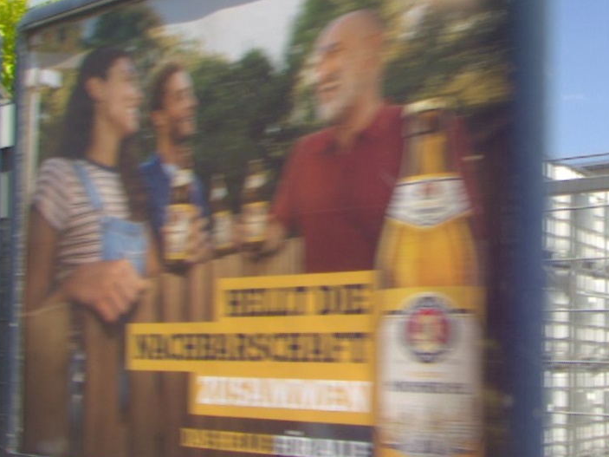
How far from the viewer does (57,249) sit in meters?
5.59

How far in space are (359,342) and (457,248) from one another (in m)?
0.67

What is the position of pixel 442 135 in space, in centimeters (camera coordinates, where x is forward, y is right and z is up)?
(376, 61, 40)

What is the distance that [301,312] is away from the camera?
418 centimetres

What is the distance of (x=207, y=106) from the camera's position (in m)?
4.81

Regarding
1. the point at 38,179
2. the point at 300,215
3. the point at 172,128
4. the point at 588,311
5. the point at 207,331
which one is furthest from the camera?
the point at 38,179

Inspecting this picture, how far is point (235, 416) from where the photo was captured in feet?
14.5

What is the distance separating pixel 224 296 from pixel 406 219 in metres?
1.22

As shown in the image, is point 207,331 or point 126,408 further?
point 126,408

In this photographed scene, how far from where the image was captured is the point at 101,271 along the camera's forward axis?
5.27 meters

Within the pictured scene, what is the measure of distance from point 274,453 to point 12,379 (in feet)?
7.37

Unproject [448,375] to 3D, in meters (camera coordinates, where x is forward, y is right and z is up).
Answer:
(3.60, 0.61, -0.61)

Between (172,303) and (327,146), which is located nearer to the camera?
(327,146)

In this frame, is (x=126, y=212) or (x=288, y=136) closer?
(x=288, y=136)

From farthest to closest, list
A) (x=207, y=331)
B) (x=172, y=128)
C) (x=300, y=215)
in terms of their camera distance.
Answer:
(x=172, y=128) → (x=207, y=331) → (x=300, y=215)

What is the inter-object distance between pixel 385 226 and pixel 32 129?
2916mm

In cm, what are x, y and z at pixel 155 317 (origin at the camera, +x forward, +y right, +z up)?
(492, -80, -48)

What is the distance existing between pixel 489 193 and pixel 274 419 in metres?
1.57

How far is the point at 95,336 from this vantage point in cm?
526

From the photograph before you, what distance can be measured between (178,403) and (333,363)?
3.47ft

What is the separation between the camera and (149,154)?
5056mm

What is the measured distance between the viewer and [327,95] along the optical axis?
4.19 metres

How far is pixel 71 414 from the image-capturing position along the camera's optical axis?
5.34 m
